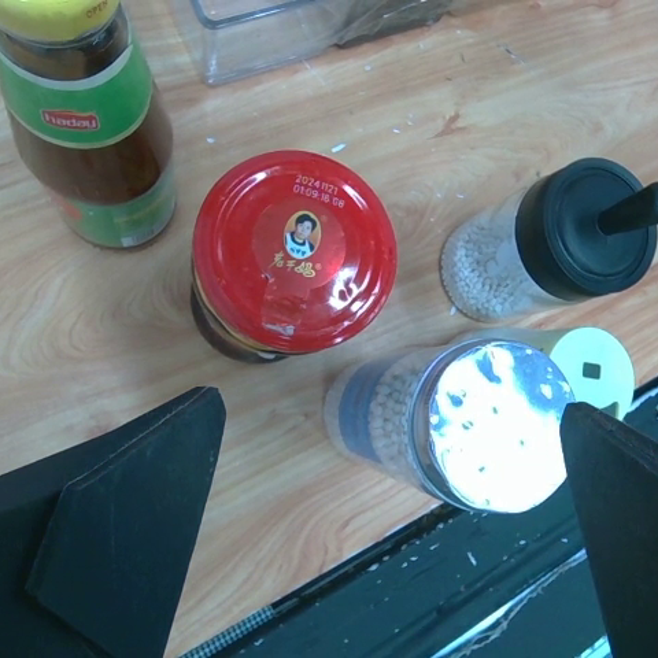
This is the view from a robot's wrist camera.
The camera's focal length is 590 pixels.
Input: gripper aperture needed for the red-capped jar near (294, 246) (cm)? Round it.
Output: 6
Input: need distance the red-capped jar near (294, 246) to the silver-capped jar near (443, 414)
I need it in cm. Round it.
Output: 7
